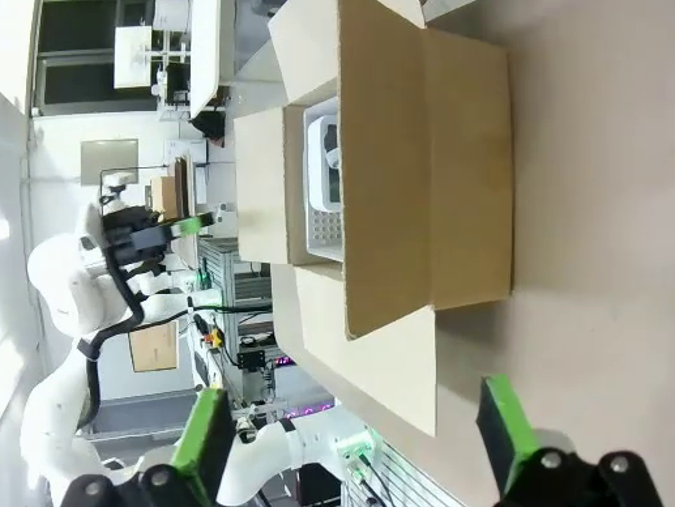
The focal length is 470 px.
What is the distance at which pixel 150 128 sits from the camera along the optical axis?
526.4 centimetres

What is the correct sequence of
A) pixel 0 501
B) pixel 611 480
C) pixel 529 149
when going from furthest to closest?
pixel 0 501, pixel 529 149, pixel 611 480

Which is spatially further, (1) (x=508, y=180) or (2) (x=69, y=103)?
(2) (x=69, y=103)

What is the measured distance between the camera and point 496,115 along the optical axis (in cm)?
41.1

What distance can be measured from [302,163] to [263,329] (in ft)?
7.137

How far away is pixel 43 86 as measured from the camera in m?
4.622

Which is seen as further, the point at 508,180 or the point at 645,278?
the point at 508,180

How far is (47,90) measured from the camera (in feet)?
15.288

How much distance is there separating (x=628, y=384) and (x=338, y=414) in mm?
779

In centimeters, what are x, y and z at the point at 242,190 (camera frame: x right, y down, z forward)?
(-17.6, -11.7, 85.8)

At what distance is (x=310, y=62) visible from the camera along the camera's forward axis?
22.41 inches

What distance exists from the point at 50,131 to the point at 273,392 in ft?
14.327

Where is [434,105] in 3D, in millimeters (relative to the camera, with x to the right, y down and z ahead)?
(80, -123, 374)

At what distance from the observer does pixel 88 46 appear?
15.407 feet

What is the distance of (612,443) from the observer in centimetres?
33.8

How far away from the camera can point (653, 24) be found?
27.0 centimetres

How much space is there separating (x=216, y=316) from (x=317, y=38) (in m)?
1.990

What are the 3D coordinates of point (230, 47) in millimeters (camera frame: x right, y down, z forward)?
(-389, -751, 1585)

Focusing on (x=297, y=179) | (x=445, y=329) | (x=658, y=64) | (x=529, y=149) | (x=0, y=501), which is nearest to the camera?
(x=658, y=64)

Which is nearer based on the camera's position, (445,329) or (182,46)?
(445,329)

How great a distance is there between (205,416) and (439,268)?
291mm

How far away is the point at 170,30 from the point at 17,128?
84.42 inches

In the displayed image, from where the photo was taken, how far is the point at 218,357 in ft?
8.388
